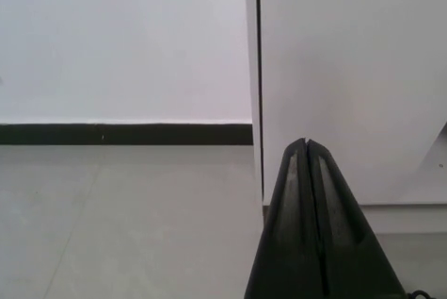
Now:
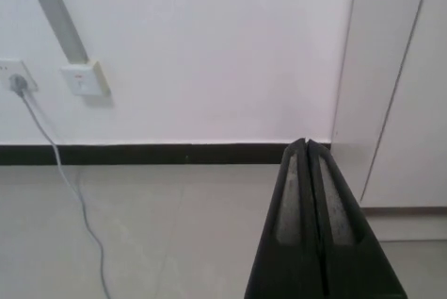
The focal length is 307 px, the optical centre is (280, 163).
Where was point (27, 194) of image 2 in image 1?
out of view
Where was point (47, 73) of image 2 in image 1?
out of view
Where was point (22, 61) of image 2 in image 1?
out of view
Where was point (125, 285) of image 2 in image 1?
[12, 281]
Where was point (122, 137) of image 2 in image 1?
[23, 114]
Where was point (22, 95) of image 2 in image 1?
out of view
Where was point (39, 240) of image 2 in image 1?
out of view
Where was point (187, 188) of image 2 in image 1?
[100, 171]
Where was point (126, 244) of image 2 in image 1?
[21, 235]
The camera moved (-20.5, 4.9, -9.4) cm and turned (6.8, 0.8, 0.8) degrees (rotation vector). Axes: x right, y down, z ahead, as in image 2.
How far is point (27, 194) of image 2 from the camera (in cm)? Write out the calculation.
Same point in image 1: out of view, so can't triangulate
Estimated depth ~ 80.3 cm
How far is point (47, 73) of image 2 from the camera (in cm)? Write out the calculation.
Same point in image 1: out of view, so can't triangulate
Estimated depth ~ 69.4 cm
